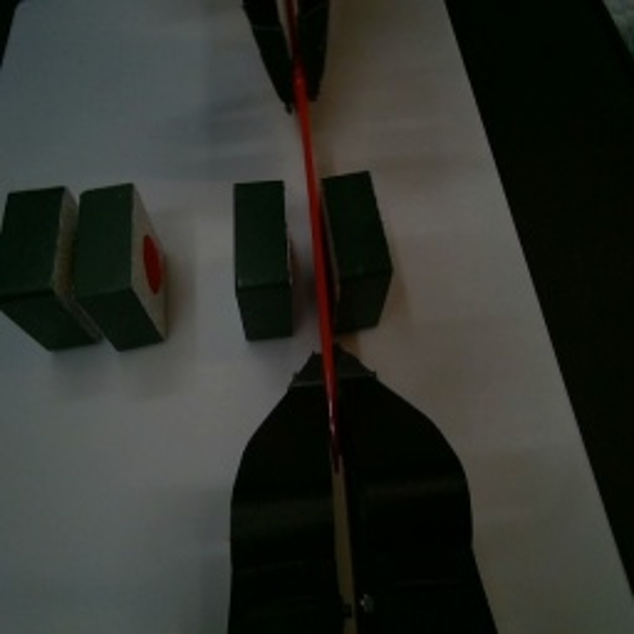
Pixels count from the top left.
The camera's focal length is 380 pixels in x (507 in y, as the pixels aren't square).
The point at (162, 563) is less than 270 millimetres from camera, true? Yes or no? Yes
distance from the point at (179, 224) to the point at (276, 313), in millimeters? No need to be exact. Digits only. 68
I need to know: is the point at (578, 585) over 200 millimetres from the camera? Yes or no? No
What's the depth of the point at (276, 313) in this frame, in millimeters? No need to be exact. Digits only. 139
What's the depth to the point at (236, 397), in millimeters? No need to be exact. Digits only. 148
